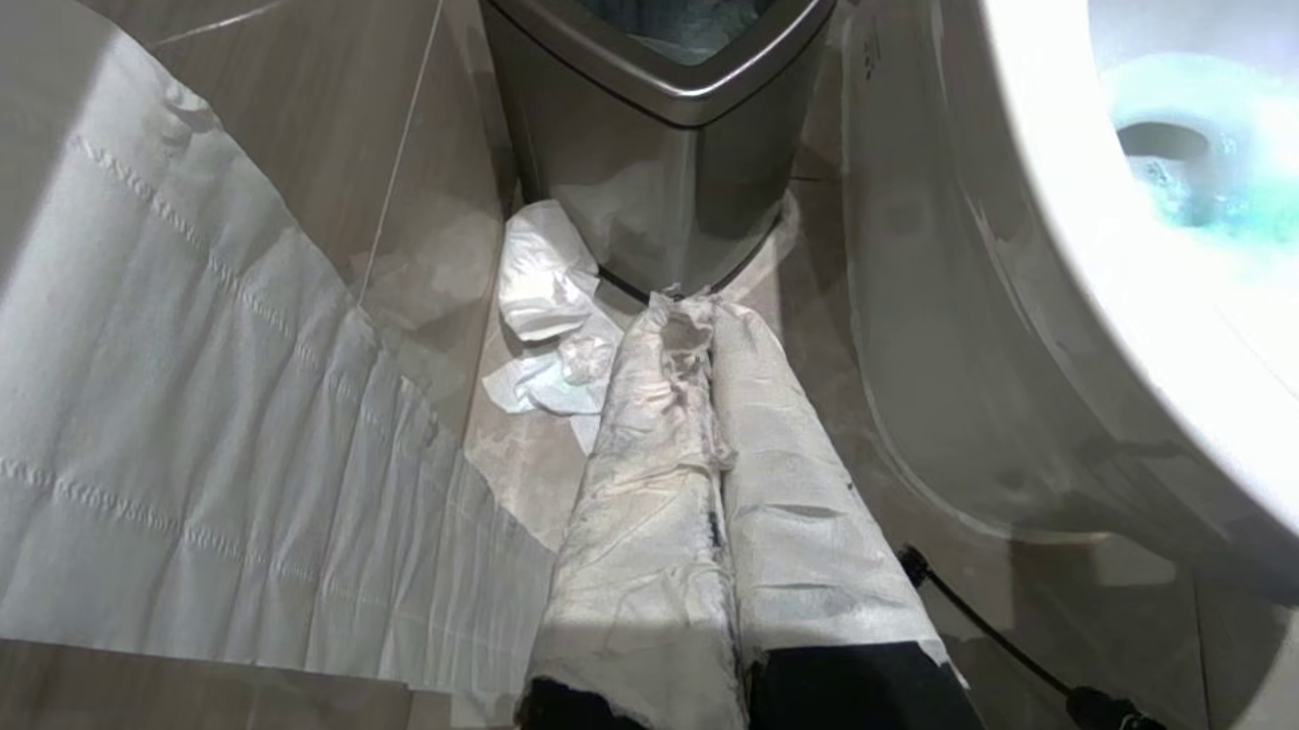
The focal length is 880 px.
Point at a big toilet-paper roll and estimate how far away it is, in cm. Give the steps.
Position in the image: (106, 448)
Edges: (118, 649), (183, 87)
Apparent size = sqrt((183 - 118)^2 + (649 - 87)^2) = 566 px
Real size ≈ 9.9 cm
Depth = focal length * real size / apparent size = 880 * 9.9 / 566 = 15.4 cm
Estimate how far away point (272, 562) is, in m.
0.208
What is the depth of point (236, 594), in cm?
19.2
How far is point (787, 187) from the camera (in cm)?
82.6
